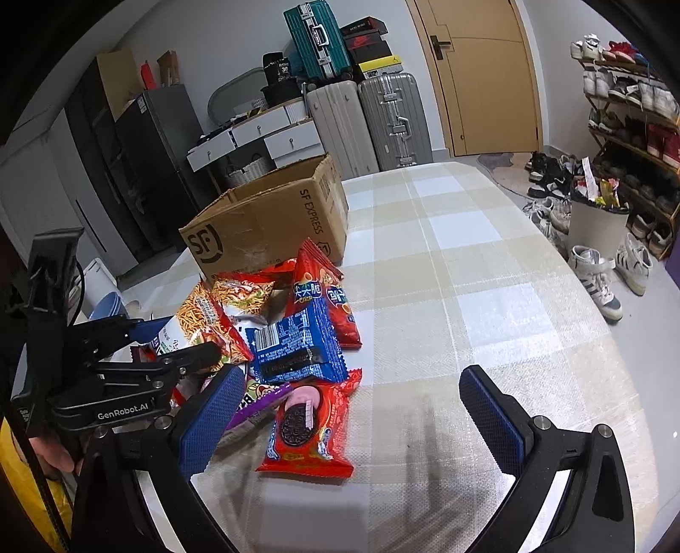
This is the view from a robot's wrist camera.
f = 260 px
**How do the point at [376, 305] and the point at [467, 84] compare, which is closer to the camera?**
The point at [376, 305]

**Compare the point at [350, 167] with the point at [539, 380]: which one is closer to the camera?**
The point at [539, 380]

**Under 900 millimetres from the camera, the point at [250, 98]?**
No

**Depth comparison between the point at [262, 183] and the point at [514, 356]: which is farther?**
The point at [262, 183]

**what's the real distance the point at [539, 380] to the point at [262, 183]
A rough figure will do. Don't use digits.**
Five hundred six millimetres

